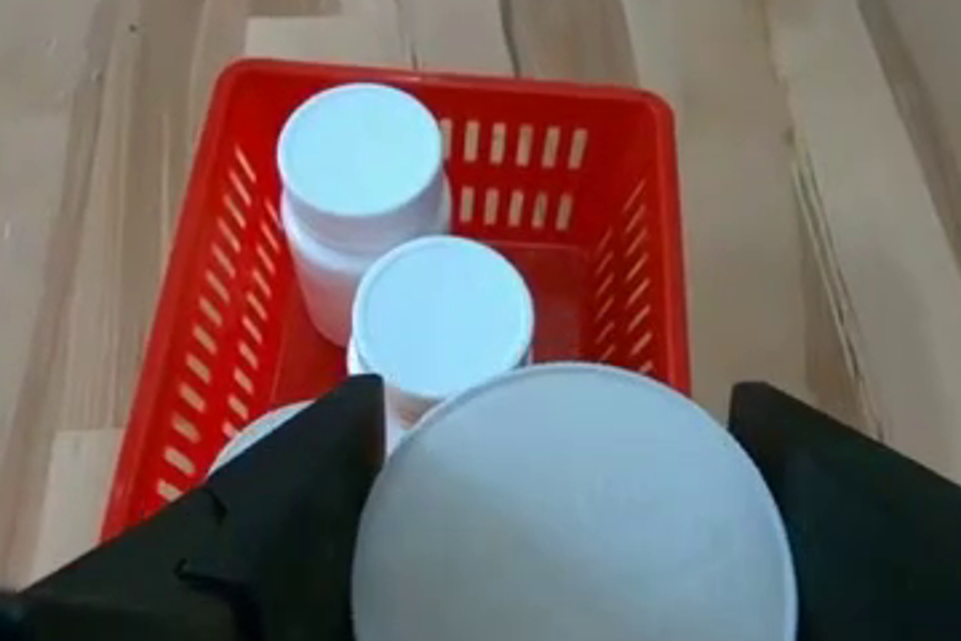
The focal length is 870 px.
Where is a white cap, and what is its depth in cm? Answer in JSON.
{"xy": [572, 575], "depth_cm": 7.7}
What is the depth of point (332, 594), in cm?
8.2
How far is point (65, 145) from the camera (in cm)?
26.8
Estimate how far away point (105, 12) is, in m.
0.294
